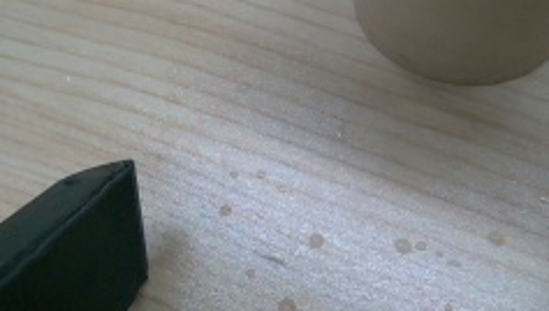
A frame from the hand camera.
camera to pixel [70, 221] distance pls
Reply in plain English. Relative to the camera, pixel [70, 221] sits at a depth of 6.9 centimeters.
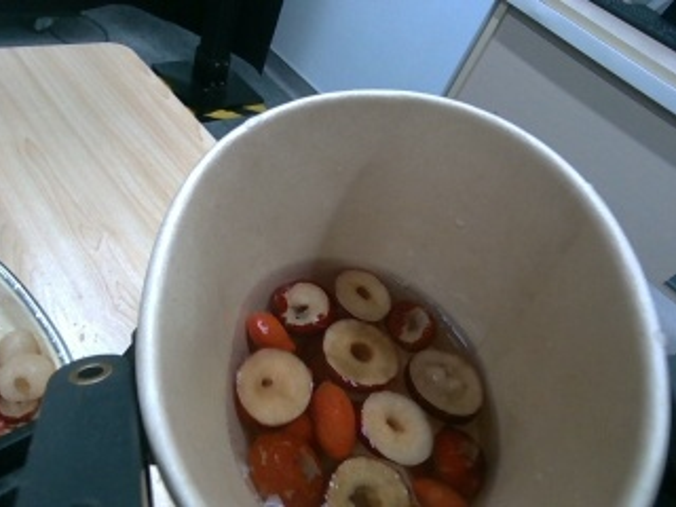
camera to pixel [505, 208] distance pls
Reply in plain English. Relative to the camera, pixel [505, 208] sits at a depth of 9.5 centimeters.
